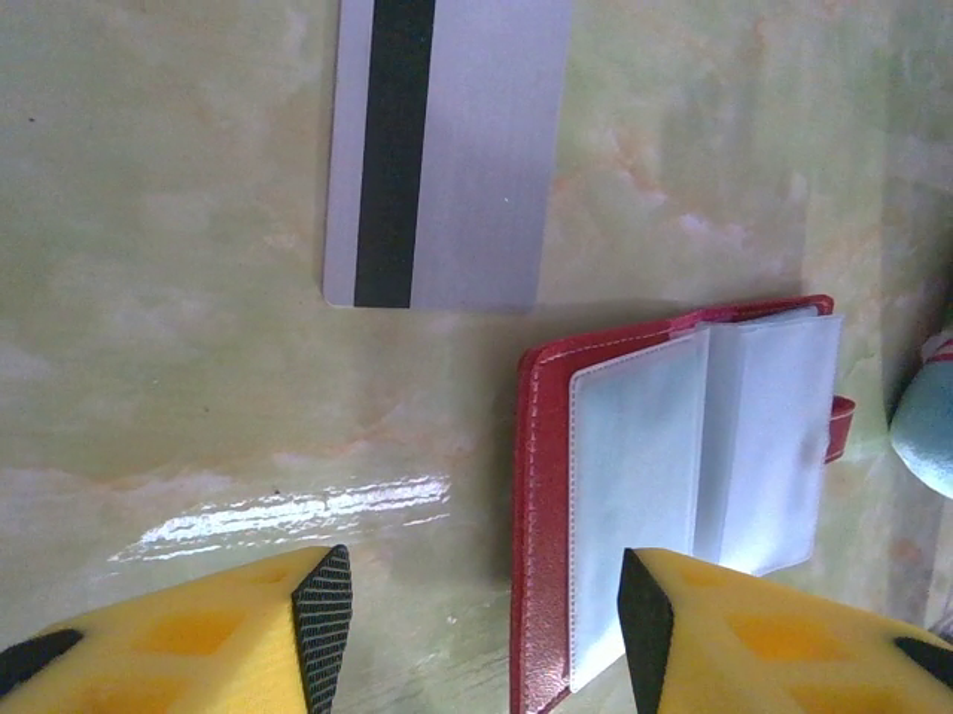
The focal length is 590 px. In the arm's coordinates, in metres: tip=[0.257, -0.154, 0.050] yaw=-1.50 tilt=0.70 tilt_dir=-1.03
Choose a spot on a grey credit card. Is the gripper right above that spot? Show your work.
Grey credit card: pixel (448, 92)
Going straight down, the gripper lands at: (373, 461)
Error right in the picture ≈ 0.018 m
Error up in the picture ≈ 0.077 m
Picture right, in the arm's axes = (cos(yaw), sin(yaw)) = (cos(-1.50), sin(-1.50)) = (0.071, -0.997)
Picture up, in the arm's axes = (-sin(yaw), cos(yaw)) = (0.997, 0.071)
Move = error right × picture right + error up × picture up = 0.018 × (0.071, -0.997) + 0.077 × (0.997, 0.071) = (0.078, -0.012) m
New position = tip + move = (0.257, -0.154) + (0.078, -0.012) = (0.335, -0.166) m
Distance to move = √(0.078² + (-0.012)²) = 0.079 m
Lined up (within 0.02 m)? 0.079 ≥ 0.02, so no
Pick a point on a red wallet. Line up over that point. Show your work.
Red wallet: pixel (547, 368)
Going straight down, the gripper lands at: (373, 461)
Error right in the picture ≈ 0.035 m
Error up in the picture ≈ 0.020 m
Picture right, in the arm's axes = (cos(yaw), sin(yaw)) = (cos(-1.50), sin(-1.50)) = (0.071, -0.997)
Picture up, in the arm's axes = (-sin(yaw), cos(yaw)) = (0.997, 0.071)
Move = error right × picture right + error up × picture up = 0.035 × (0.071, -0.997) + 0.020 × (0.997, 0.071) = (0.022, -0.033) m
New position = tip + move = (0.257, -0.154) + (0.022, -0.033) = (0.279, -0.187) m
Distance to move = √(0.022² + (-0.033)²) = 0.040 m
Lined up before moving (within 0.02 m)? 0.040 ≥ 0.02, so no
